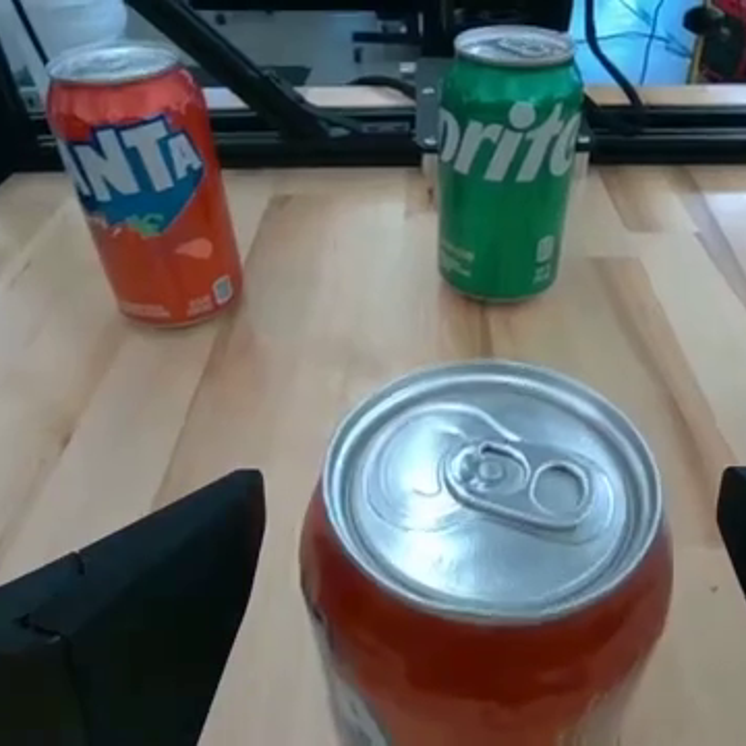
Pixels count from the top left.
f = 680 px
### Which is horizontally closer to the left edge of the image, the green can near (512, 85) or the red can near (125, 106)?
the red can

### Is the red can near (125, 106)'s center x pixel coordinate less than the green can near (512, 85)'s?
yes

